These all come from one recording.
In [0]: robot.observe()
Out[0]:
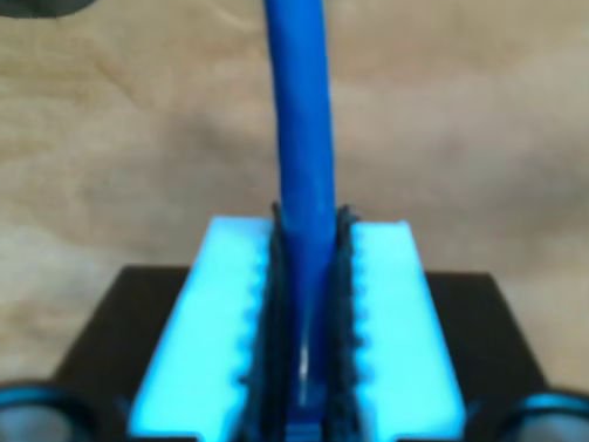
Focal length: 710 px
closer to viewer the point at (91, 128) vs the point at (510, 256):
the point at (91, 128)
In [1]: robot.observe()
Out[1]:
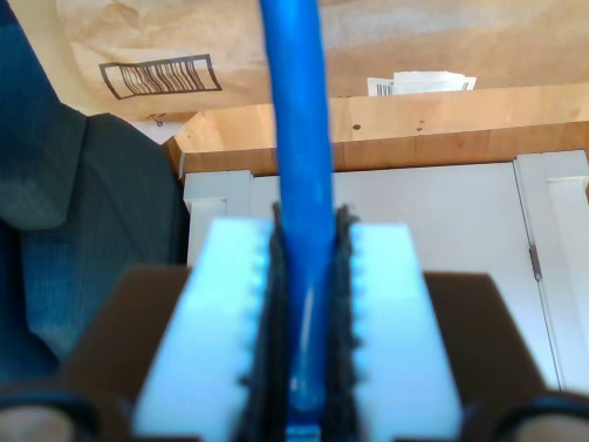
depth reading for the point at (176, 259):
1904 millimeters
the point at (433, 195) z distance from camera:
2016 millimeters
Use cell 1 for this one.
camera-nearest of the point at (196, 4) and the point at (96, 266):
the point at (196, 4)
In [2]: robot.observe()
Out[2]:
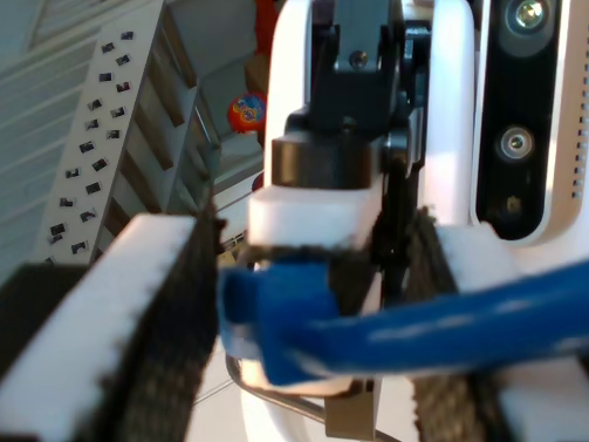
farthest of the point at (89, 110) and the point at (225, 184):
the point at (225, 184)
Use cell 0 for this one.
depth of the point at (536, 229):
366 millimeters
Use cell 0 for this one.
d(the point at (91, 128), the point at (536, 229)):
223 millimeters
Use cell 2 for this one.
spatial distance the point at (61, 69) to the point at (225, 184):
1808 millimeters
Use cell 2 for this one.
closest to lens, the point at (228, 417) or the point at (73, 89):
the point at (228, 417)
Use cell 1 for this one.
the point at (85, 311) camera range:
1172 millimeters
